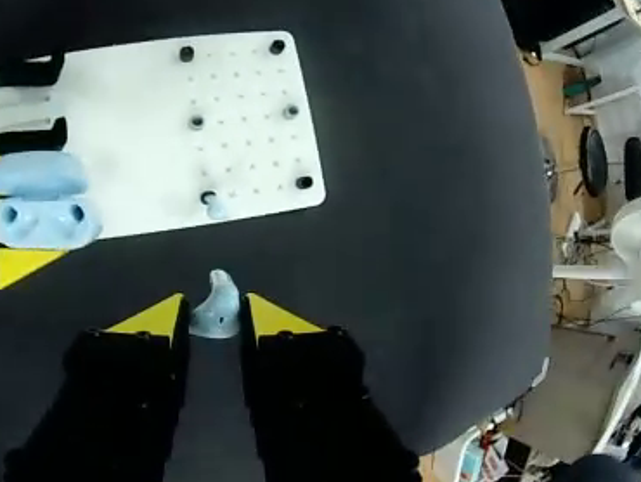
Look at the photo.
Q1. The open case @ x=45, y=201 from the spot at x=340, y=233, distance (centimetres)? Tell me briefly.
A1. Just about 24 cm.

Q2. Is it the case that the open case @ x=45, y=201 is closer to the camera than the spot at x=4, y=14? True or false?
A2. True

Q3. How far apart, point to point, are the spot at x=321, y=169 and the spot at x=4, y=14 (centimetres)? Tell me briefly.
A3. About 33 cm.

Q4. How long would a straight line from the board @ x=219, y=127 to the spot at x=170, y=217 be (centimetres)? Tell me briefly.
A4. roughly 8 cm

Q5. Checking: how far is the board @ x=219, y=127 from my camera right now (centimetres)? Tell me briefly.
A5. Looks like 28 cm.

